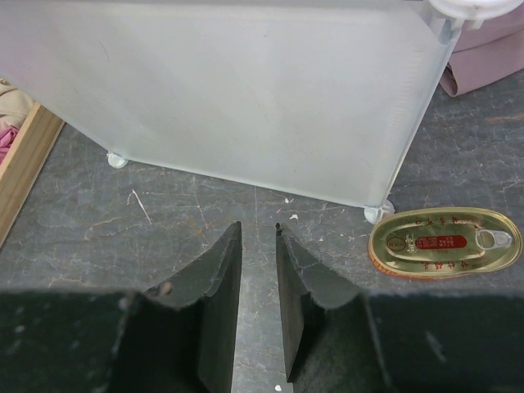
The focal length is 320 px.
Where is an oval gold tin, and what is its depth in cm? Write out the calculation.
Position in the image: (428, 243)
Edges: (443, 208), (446, 278)
Apparent span = sqrt((446 - 443)^2 + (278 - 208)^2) = 70 px
Real span: about 7.4 cm
Distance from the camera = focal length * real span / apparent span = 320 * 7.4 / 70 = 33.8 cm
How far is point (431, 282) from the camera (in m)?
0.364
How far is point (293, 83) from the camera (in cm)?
20.3
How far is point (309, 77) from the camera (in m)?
0.193
